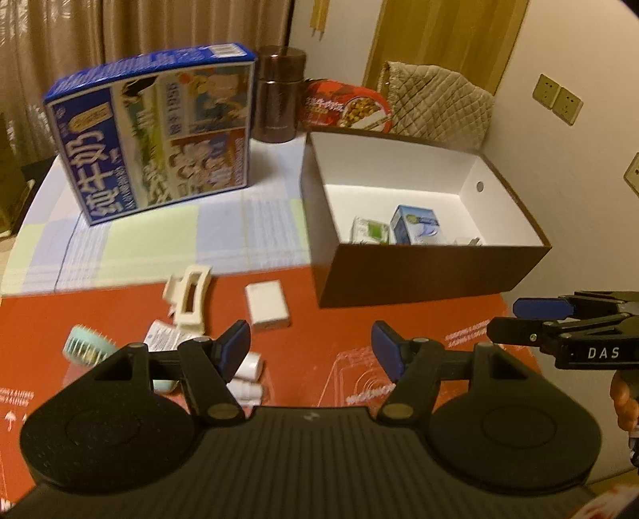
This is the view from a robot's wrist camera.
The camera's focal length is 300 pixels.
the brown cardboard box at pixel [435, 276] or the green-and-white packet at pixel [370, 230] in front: The brown cardboard box.
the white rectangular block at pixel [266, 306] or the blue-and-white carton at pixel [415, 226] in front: The white rectangular block.
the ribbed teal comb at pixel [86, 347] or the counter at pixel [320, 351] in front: The ribbed teal comb.
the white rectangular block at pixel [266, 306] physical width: 43 mm.
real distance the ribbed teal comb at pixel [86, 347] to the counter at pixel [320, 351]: 252 mm.
